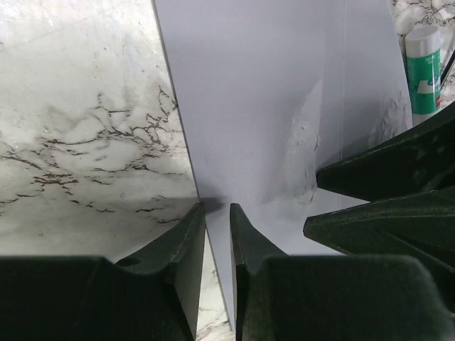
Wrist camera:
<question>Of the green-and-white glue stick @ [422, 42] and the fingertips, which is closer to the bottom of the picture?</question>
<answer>The fingertips.</answer>
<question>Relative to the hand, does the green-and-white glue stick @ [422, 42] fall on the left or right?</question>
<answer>Right.</answer>
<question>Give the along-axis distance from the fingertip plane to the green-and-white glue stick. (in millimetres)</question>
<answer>103 mm.</answer>
